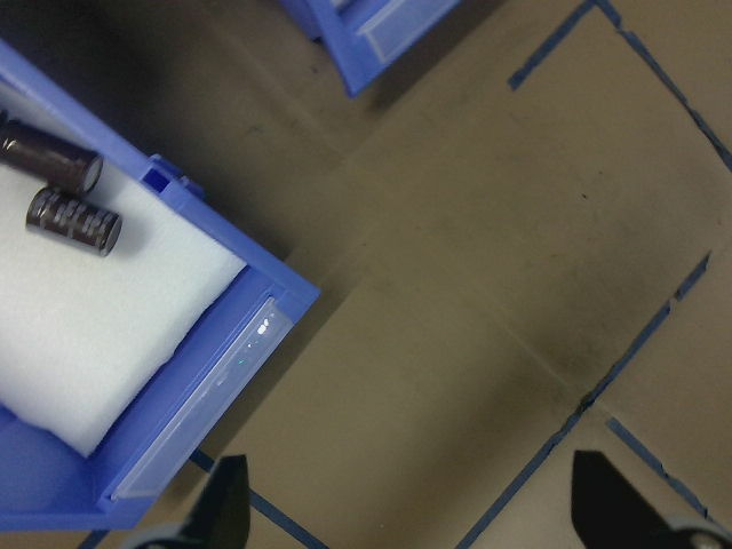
* **pixel [109, 248] z-depth:** 329 millimetres
* **pixel [588, 359] compared to pixel [88, 159], nearer:** Pixel [88, 159]
* **pixel [662, 199] depth value:** 451 millimetres
